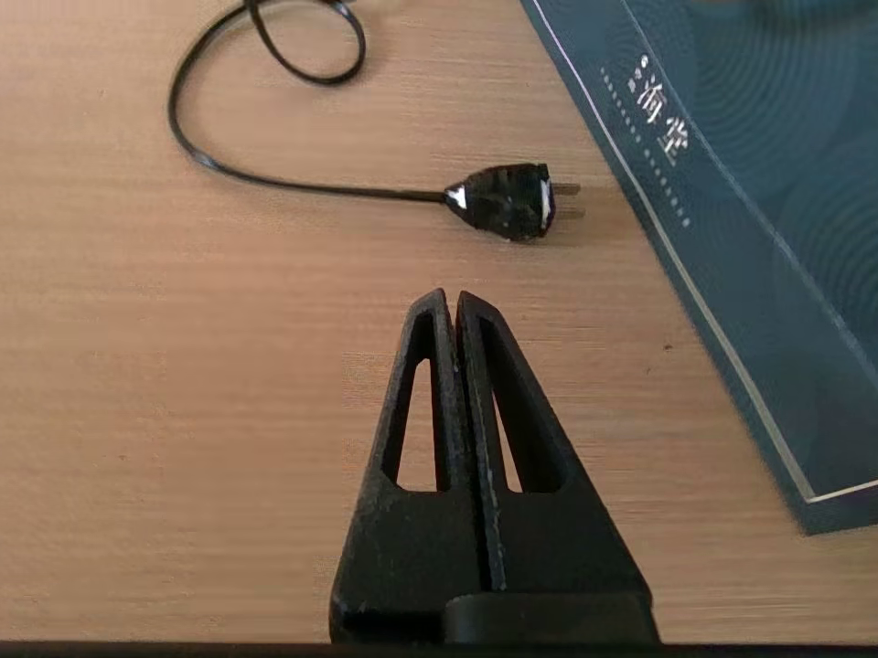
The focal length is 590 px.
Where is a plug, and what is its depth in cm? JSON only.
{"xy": [504, 199], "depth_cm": 23.1}
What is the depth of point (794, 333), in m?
0.197
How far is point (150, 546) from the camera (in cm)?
18.6
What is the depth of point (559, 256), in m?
0.248
